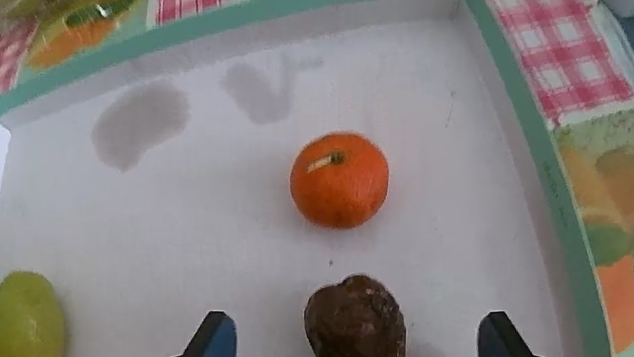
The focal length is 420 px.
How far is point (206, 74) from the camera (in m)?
0.19
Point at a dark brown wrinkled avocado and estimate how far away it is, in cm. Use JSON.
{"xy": [360, 350], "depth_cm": 12.3}
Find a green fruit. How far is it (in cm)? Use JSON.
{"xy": [25, 328], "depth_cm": 12.5}
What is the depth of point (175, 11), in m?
0.21
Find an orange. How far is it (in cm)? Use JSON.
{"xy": [339, 178], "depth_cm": 13.9}
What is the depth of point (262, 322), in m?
0.15
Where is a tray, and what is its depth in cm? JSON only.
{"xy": [194, 220], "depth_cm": 16.9}
